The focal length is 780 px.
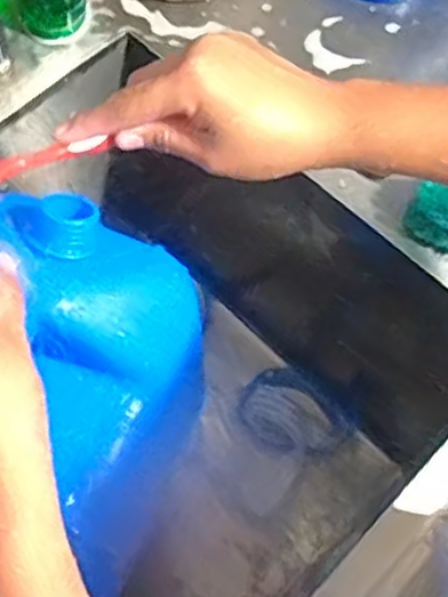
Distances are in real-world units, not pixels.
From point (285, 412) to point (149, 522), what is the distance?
0.620 ft

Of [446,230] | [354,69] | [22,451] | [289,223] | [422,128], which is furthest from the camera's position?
[289,223]

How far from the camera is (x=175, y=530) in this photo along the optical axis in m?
0.85

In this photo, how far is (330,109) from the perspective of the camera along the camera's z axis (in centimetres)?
39.6

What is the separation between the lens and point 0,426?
33.3 cm

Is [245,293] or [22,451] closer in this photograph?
[22,451]

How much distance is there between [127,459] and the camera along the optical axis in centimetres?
85.7

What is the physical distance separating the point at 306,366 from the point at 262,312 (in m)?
0.08

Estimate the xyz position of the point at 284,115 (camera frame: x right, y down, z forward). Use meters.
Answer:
(0.030, -0.092, 0.391)

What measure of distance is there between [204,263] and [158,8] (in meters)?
0.29

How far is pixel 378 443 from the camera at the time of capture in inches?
34.27

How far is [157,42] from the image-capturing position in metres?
0.68

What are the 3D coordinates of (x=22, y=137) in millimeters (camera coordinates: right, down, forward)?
(-176, -140, 662)

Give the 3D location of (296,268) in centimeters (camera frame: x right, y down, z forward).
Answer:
(7.6, -3.2, 83.7)

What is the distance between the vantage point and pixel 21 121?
66.1cm

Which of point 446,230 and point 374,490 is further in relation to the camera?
point 374,490

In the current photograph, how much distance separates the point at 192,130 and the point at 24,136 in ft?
1.04

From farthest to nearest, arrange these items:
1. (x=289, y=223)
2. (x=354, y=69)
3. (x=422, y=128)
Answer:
(x=289, y=223)
(x=354, y=69)
(x=422, y=128)

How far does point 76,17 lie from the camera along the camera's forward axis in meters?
0.68

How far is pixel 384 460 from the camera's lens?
87.5cm

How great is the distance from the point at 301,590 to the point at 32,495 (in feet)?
1.87

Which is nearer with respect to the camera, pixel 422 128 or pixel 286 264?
pixel 422 128

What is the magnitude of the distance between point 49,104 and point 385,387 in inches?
17.87
